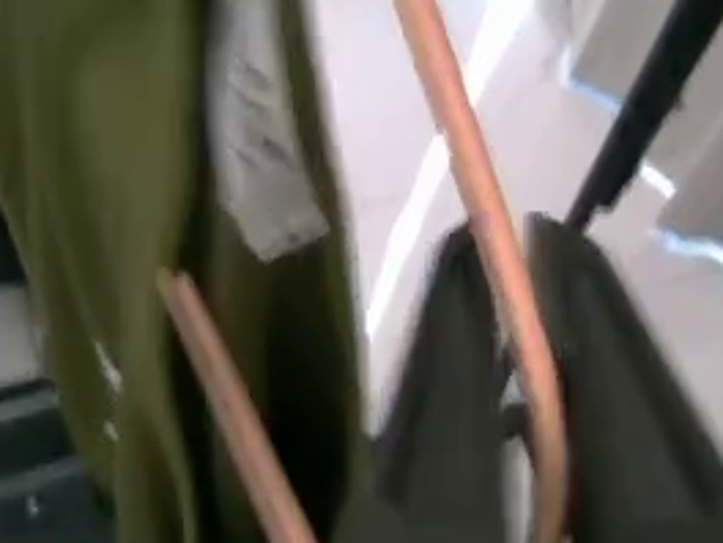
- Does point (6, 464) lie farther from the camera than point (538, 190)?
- No
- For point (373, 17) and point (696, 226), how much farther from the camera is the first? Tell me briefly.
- 0.27 metres more distance.
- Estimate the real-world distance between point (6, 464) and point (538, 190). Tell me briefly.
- That's roughly 1.28 metres.
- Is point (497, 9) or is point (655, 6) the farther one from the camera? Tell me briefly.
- It's point (497, 9).
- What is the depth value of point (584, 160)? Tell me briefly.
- Somewhere near 1.62 metres.
